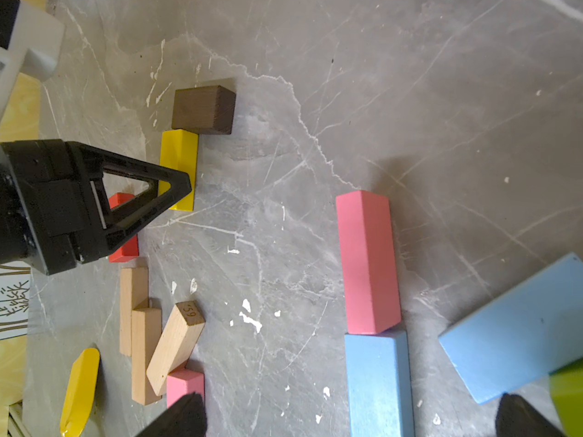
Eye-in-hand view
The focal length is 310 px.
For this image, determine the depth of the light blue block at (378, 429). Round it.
approx. 5 inches
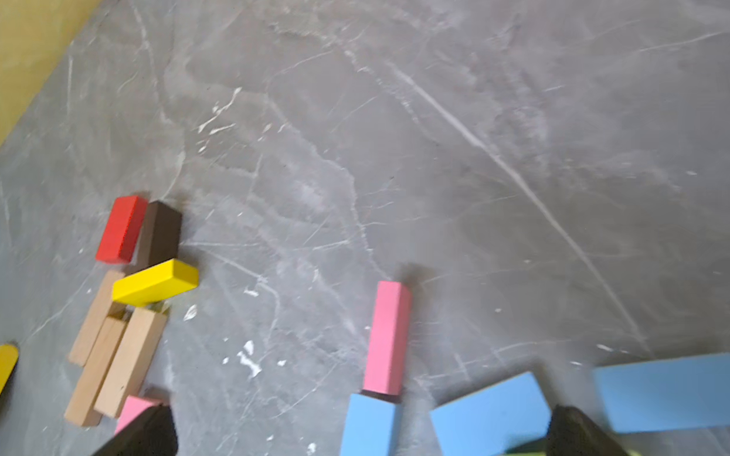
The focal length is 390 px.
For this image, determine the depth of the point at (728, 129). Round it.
approx. 10 inches
